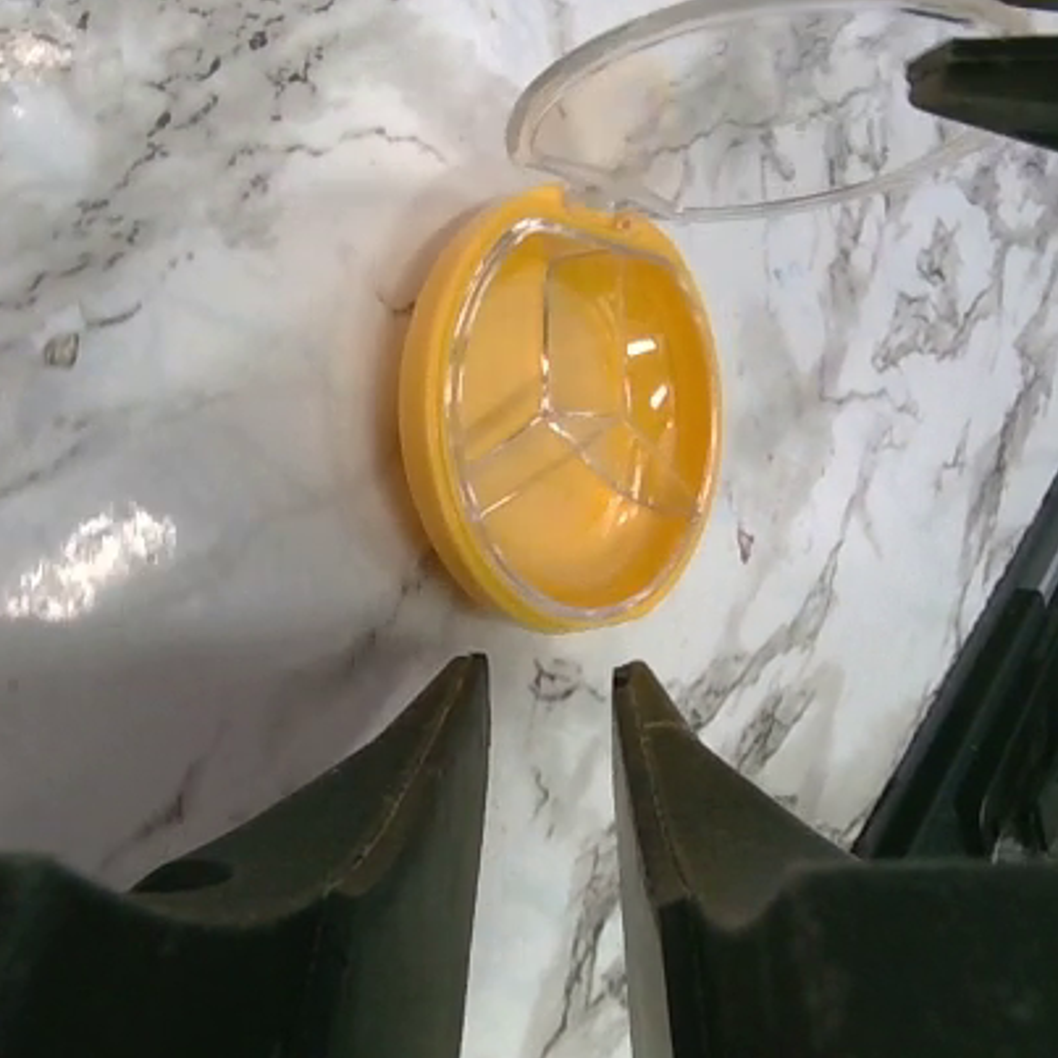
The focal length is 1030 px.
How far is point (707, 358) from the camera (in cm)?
19.2
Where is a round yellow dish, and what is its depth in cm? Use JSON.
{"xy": [560, 379], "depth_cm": 18.0}
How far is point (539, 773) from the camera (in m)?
0.190
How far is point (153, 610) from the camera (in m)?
0.132
